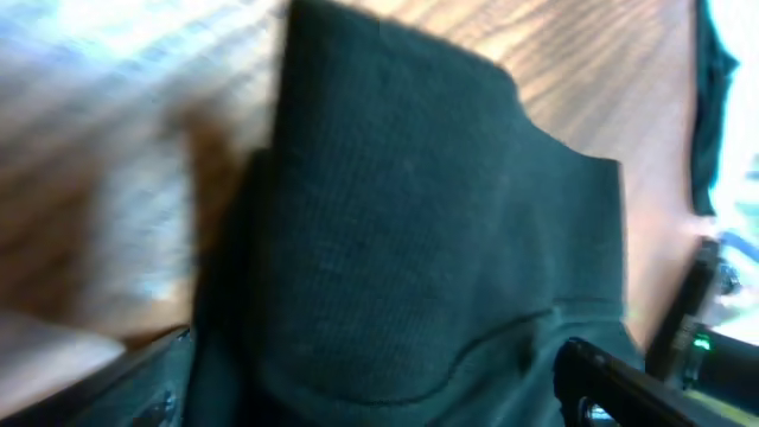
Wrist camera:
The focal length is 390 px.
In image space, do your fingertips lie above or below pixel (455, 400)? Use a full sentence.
The fingertips appear above pixel (455, 400) in the image.
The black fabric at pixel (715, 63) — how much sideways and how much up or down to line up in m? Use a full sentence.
To face the black fabric at pixel (715, 63) head-on, the hand should translate 0.278m to the right and 0.046m up.
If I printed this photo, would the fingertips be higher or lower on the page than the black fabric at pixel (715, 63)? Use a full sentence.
The fingertips are lower in the photo.
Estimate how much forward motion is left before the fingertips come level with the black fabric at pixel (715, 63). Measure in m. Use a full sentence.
The axial distance from the jaws to the black fabric at pixel (715, 63) is 0.270m.
